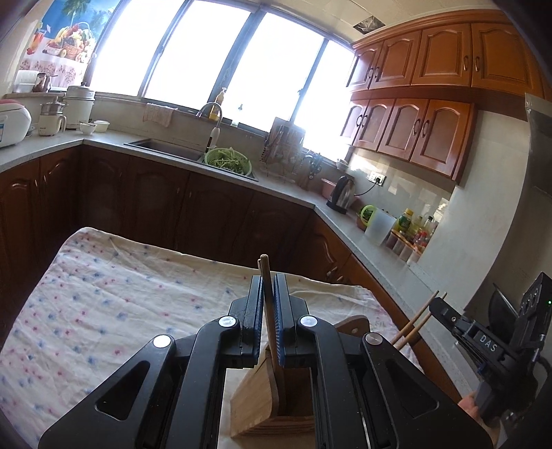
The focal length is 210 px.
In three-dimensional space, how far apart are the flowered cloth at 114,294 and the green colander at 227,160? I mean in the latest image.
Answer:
Just about 113.4 centimeters.
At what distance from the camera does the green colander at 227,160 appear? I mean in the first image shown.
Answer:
It's 127.6 centimeters away.
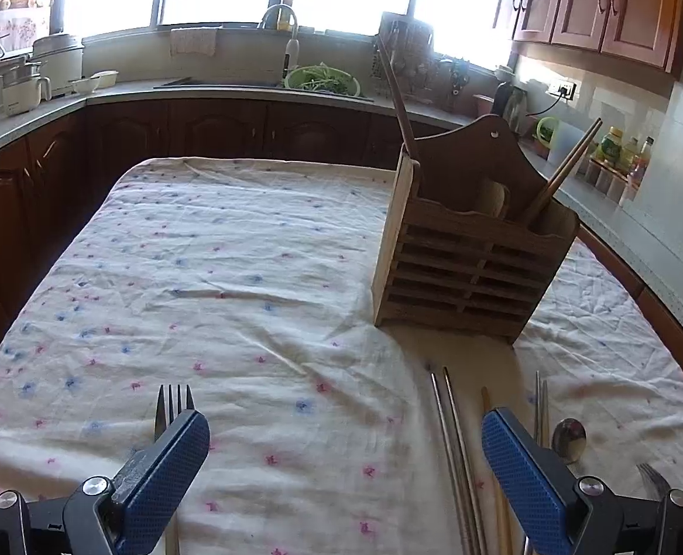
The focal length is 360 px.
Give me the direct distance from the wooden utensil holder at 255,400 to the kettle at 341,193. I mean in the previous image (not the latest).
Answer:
128.2 centimeters
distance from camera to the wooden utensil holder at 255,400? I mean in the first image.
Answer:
It's 13.8 centimeters away.
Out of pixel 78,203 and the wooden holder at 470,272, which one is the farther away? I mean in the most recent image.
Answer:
Pixel 78,203 is further away.
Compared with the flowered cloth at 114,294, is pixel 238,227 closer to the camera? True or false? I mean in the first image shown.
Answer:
false
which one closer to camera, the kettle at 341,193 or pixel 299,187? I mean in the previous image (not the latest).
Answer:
The kettle at 341,193 sits closer.
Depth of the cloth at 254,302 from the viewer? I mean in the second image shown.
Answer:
It's 29.8 centimeters away.
